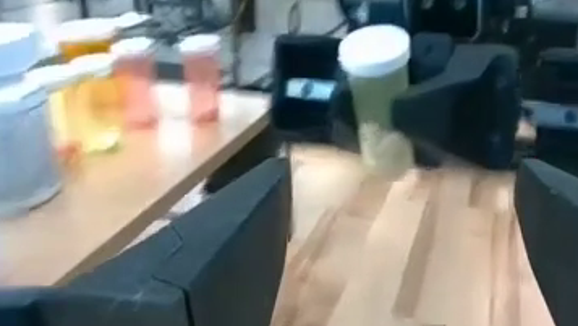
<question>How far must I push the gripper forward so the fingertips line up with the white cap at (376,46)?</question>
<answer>Around 0.096 m.</answer>
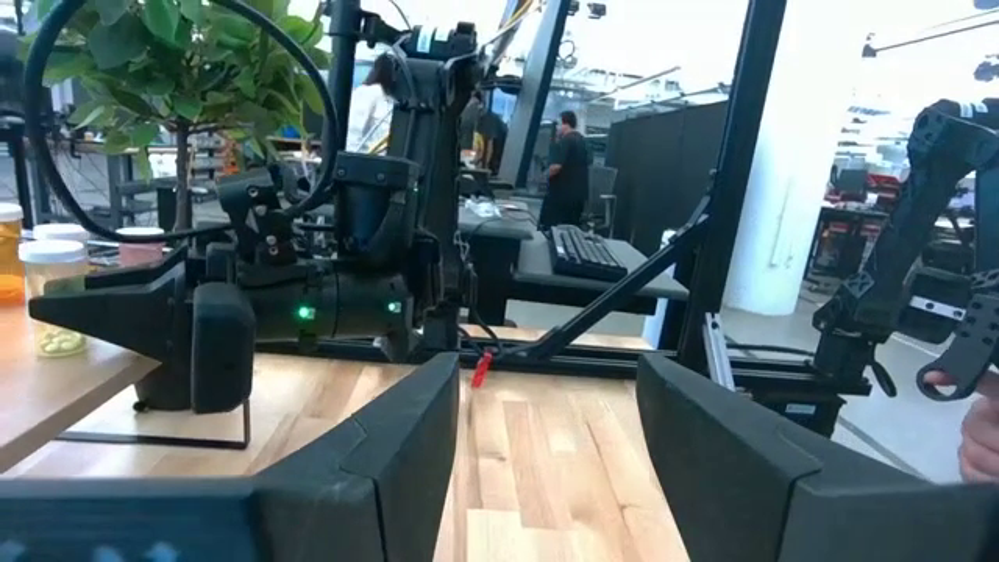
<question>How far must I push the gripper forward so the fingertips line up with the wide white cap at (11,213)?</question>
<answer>Around 0.233 m.</answer>
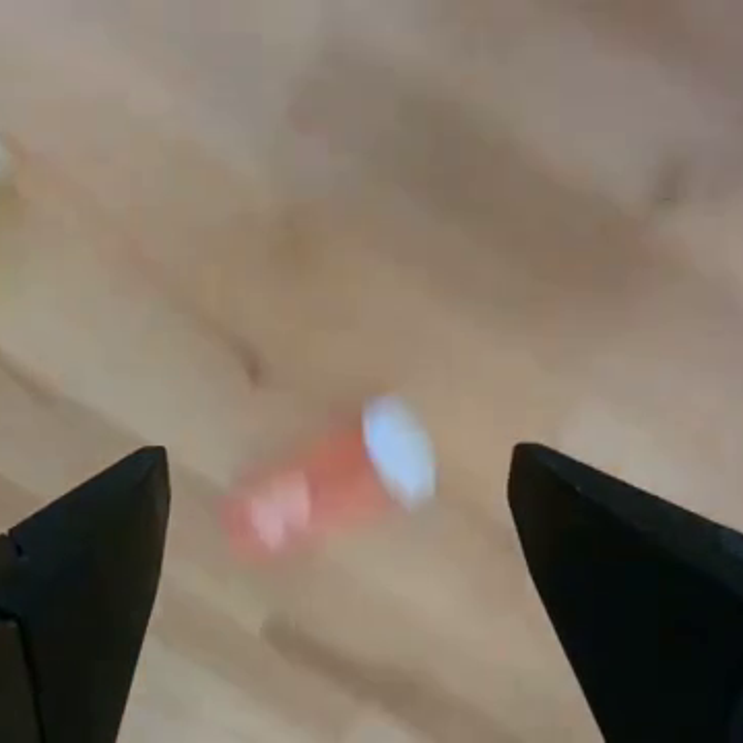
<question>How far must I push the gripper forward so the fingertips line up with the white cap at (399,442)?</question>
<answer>Around 0.084 m.</answer>
